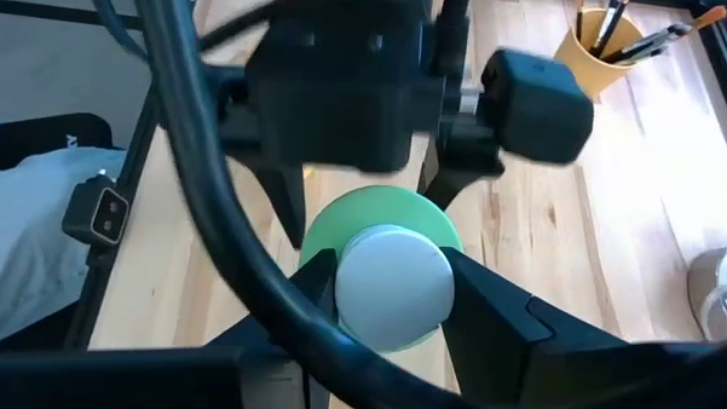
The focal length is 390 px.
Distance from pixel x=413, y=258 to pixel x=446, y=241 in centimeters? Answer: 2.5 cm
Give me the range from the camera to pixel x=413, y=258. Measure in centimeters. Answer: 9.0 cm
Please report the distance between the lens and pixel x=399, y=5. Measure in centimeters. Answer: 12.4 cm
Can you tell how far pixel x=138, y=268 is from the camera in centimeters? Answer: 36.7 cm
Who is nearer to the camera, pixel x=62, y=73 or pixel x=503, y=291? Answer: pixel x=503, y=291
